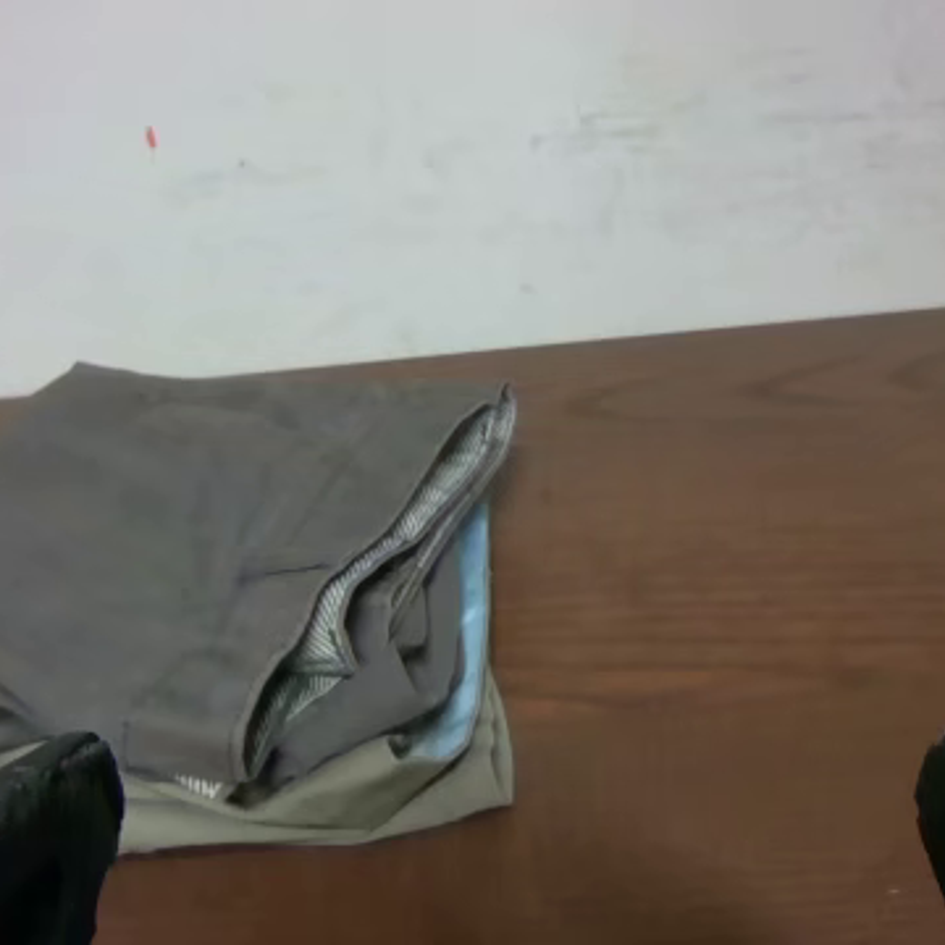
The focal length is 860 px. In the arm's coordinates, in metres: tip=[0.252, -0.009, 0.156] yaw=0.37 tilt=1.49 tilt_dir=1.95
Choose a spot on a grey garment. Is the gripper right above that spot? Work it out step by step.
Grey garment: at (150, 591)
Going straight down, the gripper lands: below the image
Error right in the image ≈ -0.139 m
Error up in the image ≈ 0.171 m
Image right, in the arm's axes = (cos(yaw), sin(yaw)) = (cos(0.37), sin(0.37)) = (0.932, 0.362)
Image up, in the arm's axes = (-sin(yaw), cos(yaw)) = (-0.362, 0.932)
Move = error right × image right + error up × image up = -0.139 × (0.932, 0.362) + 0.171 × (-0.362, 0.932) = (-0.191, 0.109) m
Goal = tip + move = (0.252, -0.009) + (-0.191, 0.109) = (0.061, 0.100) m
Distance to move = √((-0.191)² + 0.109²) = 0.220 m
Lined up (within 0.02 m)? 0.220 ≥ 0.02, so no
